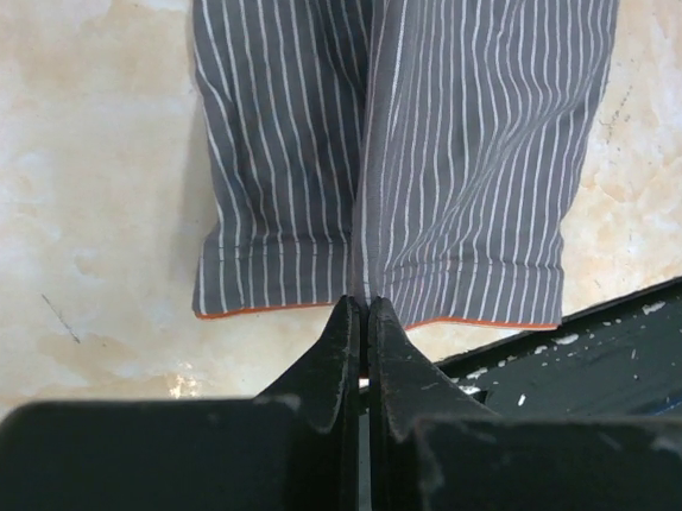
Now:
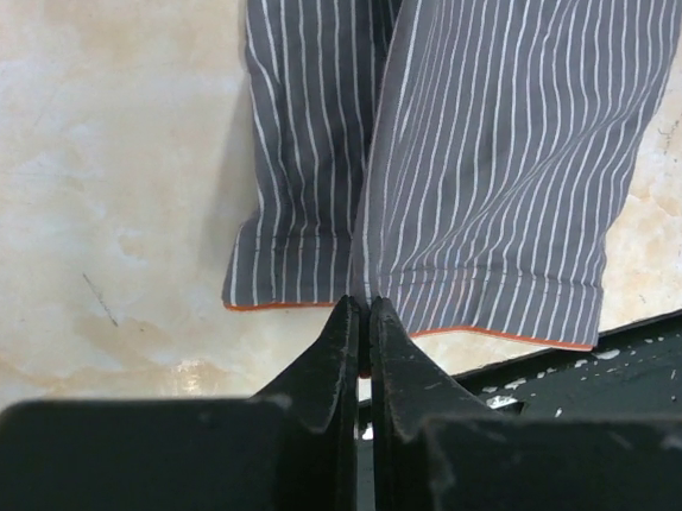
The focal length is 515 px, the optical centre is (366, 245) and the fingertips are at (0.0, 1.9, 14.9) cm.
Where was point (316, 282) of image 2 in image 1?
[283, 286]
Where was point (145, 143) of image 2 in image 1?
[94, 166]
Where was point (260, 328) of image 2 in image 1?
[221, 335]
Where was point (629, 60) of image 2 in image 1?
[574, 51]
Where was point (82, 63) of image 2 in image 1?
[27, 95]
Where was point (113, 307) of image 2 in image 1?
[74, 324]
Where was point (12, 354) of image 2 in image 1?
out of view
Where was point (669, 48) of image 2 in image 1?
[608, 39]
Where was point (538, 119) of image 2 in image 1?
[502, 111]
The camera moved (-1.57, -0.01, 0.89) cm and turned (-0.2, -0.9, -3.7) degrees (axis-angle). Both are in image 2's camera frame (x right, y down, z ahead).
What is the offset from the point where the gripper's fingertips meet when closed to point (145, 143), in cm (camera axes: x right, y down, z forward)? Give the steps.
Match in image 1: (94, 166)
Lens distortion: small
With the camera's turn undone = (94, 166) rotated by (0.2, 0.9, 3.7) degrees = (110, 148)
Shift in x = 110 - 145 = -35 px
Pixels from centre = 110 - 366 = -256 px
Depth = (focal length · move right - pixels from centre · move ahead) / shift = (515 · (-1.57) - (-256) · 0.89) / (-35) = (-808.55 - (-227.84)) / (-35) = -580.71 / (-35) = 16.6 cm
Right of the camera = (x - centre x) · depth / focal length = (145 - 366) · 16.6 / 515 = -7.1 cm
Down from the camera = (y - centre y) · depth / focal length = (143 - 245) · 16.6 / 515 = -3.3 cm
From the fingertips = (right, down, depth) - fingertips = (-7.1, -3.3, 16.6) - (0.0, 1.9, 14.9) = (-7.1, -5.2, 1.7) cm
Would the fingertips close on that exact spot? no
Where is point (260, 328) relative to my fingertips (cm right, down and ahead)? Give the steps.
Match in image 1: (221, 335)
Lens distortion: small
With the camera's turn undone = (221, 335) rotated by (0.2, 0.9, 3.7) degrees = (224, 324)
Shift in x = 224 - 260 = -36 px
Pixels from centre = 224 - 366 = -142 px
Depth = (focal length · move right - pixels from centre · move ahead) / shift = (515 · (-1.57) - (-142) · 0.89) / (-36) = (-808.55 - (-126.38)) / (-36) = -682.17 / (-36) = 18.9 cm
Right of the camera = (x - centre x) · depth / focal length = (260 - 366) · 18.9 / 515 = -3.9 cm
Down from the camera = (y - centre y) · depth / focal length = (328 - 245) · 18.9 / 515 = 3.0 cm
From the fingertips = (right, down, depth) - fingertips = (-3.9, 3.0, 18.9) - (0.0, 1.9, 14.9) = (-3.9, 1.1, 4.0) cm
Would the fingertips close on that exact spot? no
